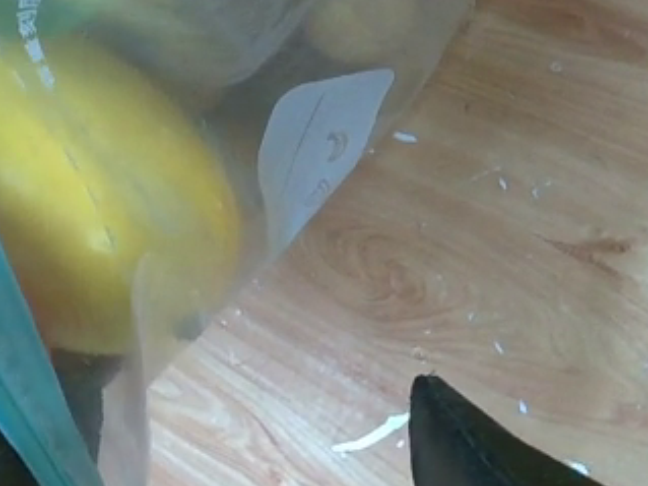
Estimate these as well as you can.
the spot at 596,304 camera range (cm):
25.5
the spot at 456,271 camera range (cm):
27.3
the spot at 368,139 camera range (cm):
28.2
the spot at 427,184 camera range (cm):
27.7
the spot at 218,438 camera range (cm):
31.0
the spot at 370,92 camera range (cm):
27.5
